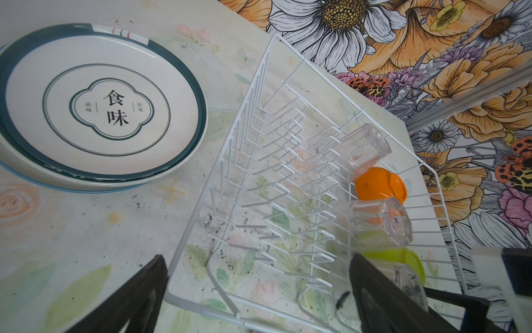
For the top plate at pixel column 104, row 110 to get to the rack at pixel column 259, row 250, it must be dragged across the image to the right.
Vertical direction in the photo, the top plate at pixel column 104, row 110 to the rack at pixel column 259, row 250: down.
